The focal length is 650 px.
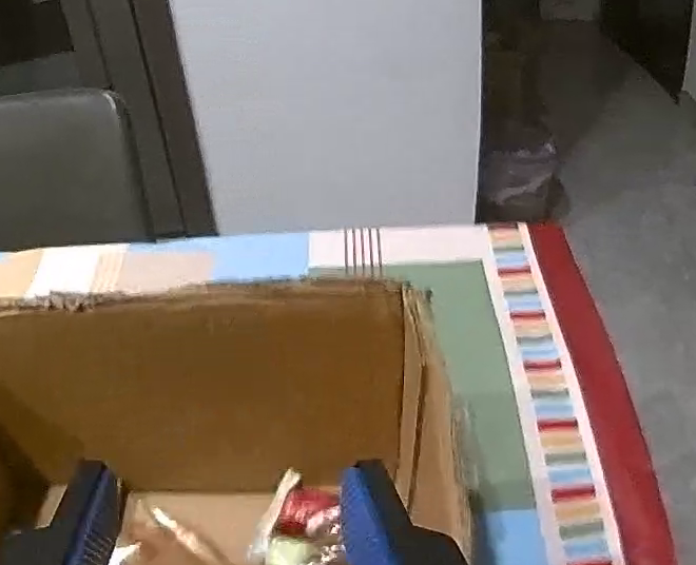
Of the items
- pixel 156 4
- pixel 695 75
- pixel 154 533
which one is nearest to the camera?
pixel 154 533

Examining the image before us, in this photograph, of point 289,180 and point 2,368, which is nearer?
point 2,368

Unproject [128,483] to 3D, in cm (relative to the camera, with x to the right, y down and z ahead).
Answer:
(-12.3, 11.5, 34.2)

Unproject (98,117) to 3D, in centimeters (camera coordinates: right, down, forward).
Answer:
(-23.1, -15.8, 56.8)

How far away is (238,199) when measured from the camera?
4.729ft

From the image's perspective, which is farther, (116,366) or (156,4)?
(156,4)

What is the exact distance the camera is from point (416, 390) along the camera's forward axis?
0.881ft

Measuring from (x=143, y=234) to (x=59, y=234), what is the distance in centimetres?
9.1

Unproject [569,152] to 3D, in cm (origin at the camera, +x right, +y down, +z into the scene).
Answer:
(76.0, -43.4, 208.3)

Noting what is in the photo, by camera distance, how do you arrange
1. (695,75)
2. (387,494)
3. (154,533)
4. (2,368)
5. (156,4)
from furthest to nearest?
(695,75), (156,4), (154,533), (2,368), (387,494)

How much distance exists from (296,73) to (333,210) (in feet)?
1.115

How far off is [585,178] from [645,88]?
2.950 feet

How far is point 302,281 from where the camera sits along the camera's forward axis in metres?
0.264

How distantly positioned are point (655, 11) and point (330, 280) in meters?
2.889

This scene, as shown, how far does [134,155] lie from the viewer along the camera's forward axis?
0.578 meters

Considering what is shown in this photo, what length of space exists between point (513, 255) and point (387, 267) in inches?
4.04

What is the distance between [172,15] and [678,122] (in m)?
1.971

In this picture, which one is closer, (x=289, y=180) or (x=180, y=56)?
(x=180, y=56)

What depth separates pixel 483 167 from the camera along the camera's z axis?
1.597 m

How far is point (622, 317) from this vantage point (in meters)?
1.490

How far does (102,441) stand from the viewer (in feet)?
1.045

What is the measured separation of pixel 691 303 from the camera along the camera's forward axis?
1.517m

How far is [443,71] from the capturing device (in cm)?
125.6
